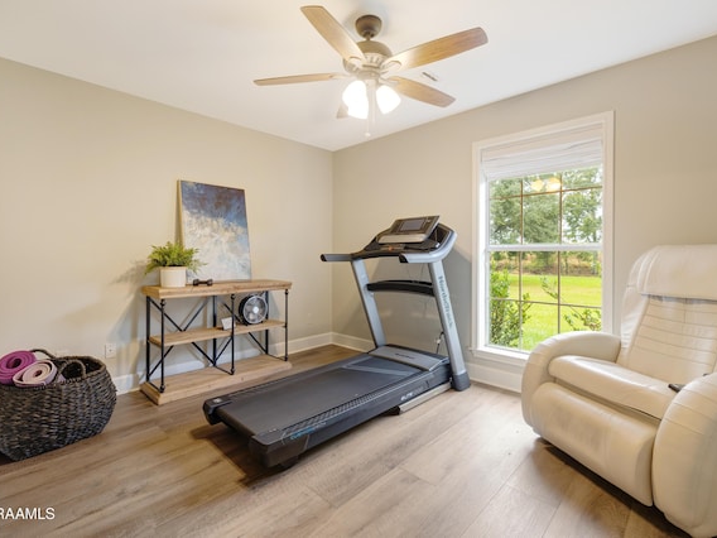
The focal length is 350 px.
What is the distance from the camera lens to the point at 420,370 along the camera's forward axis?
9.49 ft

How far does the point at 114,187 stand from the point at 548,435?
3.60 meters

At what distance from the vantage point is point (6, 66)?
7.72 ft

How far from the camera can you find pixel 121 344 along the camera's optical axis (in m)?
2.87

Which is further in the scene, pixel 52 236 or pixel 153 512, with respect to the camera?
pixel 52 236

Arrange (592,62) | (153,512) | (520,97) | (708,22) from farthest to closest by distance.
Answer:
(520,97) > (592,62) > (708,22) > (153,512)

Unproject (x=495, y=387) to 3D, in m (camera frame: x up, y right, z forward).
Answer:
(-1.04, 1.20, 3.12)

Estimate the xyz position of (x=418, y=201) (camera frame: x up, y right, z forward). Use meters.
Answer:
(0.71, 0.63, 3.71)

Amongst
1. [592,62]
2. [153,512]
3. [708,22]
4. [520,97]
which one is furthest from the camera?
[520,97]

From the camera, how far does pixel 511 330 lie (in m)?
3.28

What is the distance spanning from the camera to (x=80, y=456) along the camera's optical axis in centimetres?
198

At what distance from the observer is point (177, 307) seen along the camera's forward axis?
3.19 metres

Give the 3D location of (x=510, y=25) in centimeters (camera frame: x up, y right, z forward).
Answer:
(143, 89, 209)

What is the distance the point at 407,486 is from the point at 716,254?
2.10m

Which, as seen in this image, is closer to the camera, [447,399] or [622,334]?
[622,334]

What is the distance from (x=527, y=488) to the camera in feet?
5.89

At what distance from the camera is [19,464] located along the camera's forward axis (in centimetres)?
189

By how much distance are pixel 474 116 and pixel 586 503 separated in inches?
117

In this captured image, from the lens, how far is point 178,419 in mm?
2443

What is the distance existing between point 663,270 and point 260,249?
3.38 meters

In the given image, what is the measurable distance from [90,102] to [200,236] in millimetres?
1311

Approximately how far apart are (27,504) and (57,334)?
1.35 metres

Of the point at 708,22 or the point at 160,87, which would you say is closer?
the point at 708,22
